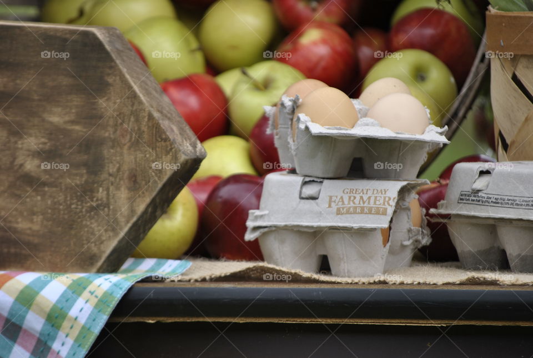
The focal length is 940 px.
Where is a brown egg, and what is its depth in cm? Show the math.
Pixel: (327, 109)
Edges: (296, 108), (356, 110)
Size in the image = sqrt((356 - 296)^2 + (110 - 108)^2) = 60 px
True size: about 4.0 cm
Depth = focal length * true size / size in the image = 940 * 4.0 / 60 = 62.7 cm
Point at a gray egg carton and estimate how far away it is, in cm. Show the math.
Pixel: (350, 145)
Edges: (275, 137), (448, 142)
Size in the image = sqrt((448 - 275)^2 + (142 - 137)^2) = 173 px
True size: about 11.6 cm
Depth = focal length * true size / size in the image = 940 * 11.6 / 173 = 63.0 cm
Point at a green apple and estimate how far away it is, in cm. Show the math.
Pixel: (418, 74)
Edges: (378, 61), (456, 88)
Size in the image = sqrt((456 - 378)^2 + (88 - 61)^2) = 83 px
True size: about 7.7 cm
Depth = focal length * true size / size in the image = 940 * 7.7 / 83 = 87.2 cm
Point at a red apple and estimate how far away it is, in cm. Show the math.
Pixel: (431, 202)
Edges: (431, 259), (452, 163)
Size in the image = sqrt((452 - 431)^2 + (259 - 163)^2) = 98 px
True size: about 7.9 cm
Depth = focal length * true size / size in the image = 940 * 7.9 / 98 = 75.8 cm
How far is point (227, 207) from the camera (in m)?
0.73
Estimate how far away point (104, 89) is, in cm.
63.4
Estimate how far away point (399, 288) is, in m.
0.57
